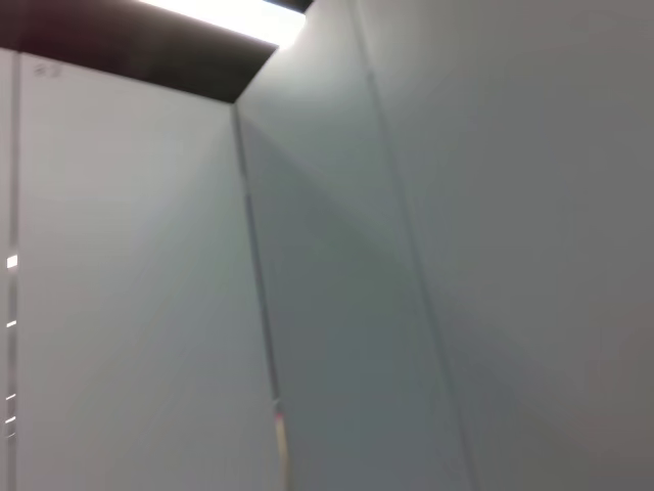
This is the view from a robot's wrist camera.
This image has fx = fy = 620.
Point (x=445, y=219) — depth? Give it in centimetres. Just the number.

75.1

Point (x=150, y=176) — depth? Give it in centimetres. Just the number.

109.0

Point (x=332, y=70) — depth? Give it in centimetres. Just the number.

99.4

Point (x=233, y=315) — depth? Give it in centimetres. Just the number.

106.1

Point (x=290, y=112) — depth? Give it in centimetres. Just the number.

109.8

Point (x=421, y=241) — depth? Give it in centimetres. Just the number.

78.3

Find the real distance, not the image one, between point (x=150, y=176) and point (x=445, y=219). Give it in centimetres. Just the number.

57.5

